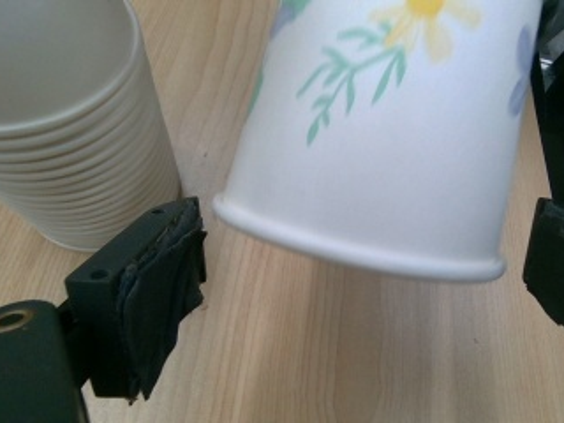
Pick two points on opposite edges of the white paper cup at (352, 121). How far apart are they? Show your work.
Real size ≈ 5.3 cm
Edges: (253, 107), (515, 144)
Size in pixels = √((515 − 253)² + (144 − 107)²) = 265 px
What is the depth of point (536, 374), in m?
0.20
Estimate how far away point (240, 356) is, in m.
0.17
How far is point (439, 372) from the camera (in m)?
0.19
